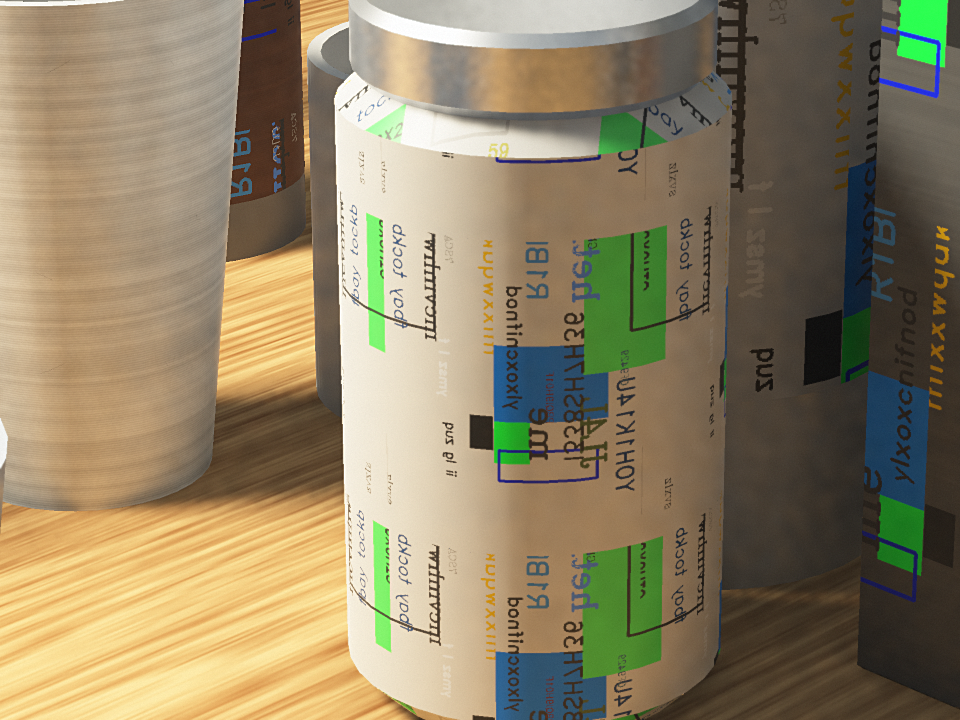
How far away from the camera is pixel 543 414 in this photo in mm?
571

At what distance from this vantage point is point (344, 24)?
74.8cm

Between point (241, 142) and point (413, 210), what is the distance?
0.27 meters

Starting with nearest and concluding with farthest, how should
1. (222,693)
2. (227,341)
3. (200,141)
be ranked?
(222,693) → (200,141) → (227,341)

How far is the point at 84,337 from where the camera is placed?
2.222ft

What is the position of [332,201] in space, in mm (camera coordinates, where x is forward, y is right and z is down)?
(724, -32, -34)

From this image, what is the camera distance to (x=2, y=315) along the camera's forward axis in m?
0.68

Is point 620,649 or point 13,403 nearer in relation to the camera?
point 620,649

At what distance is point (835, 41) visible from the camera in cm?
62.3

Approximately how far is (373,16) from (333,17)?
47.9 centimetres

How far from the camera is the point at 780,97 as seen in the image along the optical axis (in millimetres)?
622

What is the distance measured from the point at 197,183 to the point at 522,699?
14.4 centimetres

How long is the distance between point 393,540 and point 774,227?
100 mm

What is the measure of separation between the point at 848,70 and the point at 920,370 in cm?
6.6

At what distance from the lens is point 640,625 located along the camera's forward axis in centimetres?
59.2

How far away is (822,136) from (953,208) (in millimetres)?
55

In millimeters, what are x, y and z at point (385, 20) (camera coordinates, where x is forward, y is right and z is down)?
(562, -16, -57)

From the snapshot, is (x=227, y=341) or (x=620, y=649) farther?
(x=227, y=341)

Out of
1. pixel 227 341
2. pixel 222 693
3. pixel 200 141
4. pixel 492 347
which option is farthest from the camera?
pixel 227 341

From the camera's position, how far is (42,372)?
2.234 feet

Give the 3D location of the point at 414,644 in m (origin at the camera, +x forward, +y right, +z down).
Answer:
(0.596, -0.012, 0.051)

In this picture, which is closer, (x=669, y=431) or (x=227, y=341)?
(x=669, y=431)

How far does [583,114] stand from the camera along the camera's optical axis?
21.89 inches
